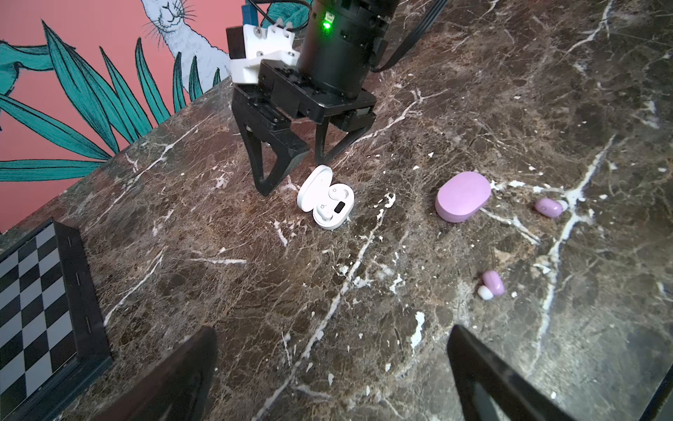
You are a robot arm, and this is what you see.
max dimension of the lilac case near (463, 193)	6.2 centimeters.
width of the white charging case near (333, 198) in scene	6.2 centimeters.
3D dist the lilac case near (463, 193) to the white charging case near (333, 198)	14.6 centimeters.
